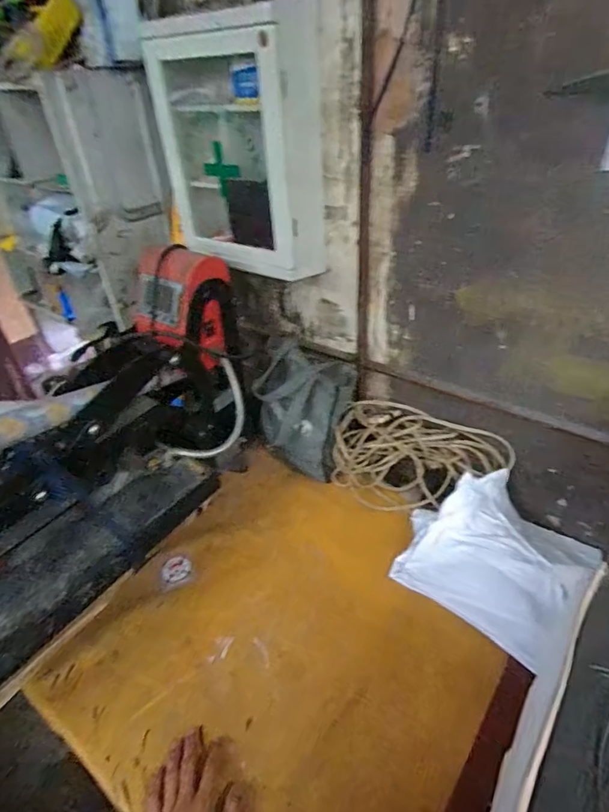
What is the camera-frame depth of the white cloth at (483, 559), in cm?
80.0
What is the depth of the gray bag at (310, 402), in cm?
99.4
